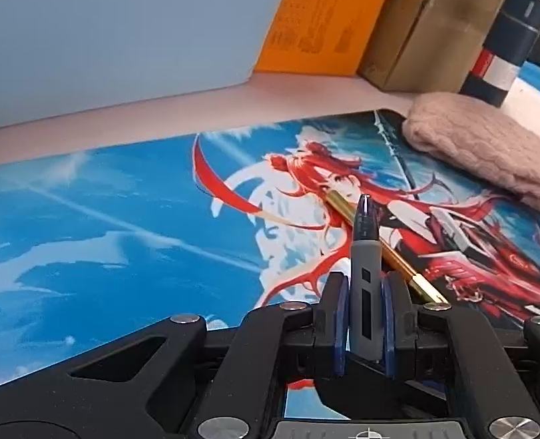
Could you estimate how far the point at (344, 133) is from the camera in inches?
Approximately 20.2 inches.
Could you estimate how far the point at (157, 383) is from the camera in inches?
Approximately 3.0 inches.
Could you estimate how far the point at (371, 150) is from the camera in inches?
Approximately 19.7 inches.
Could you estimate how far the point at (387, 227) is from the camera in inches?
Approximately 15.6 inches.
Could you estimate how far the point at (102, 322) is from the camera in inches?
Approximately 9.6 inches.
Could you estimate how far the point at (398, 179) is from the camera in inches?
Approximately 18.4 inches.
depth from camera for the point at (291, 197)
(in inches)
It's roughly 15.3 inches from the lens.
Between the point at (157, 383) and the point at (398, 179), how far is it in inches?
~16.6 inches
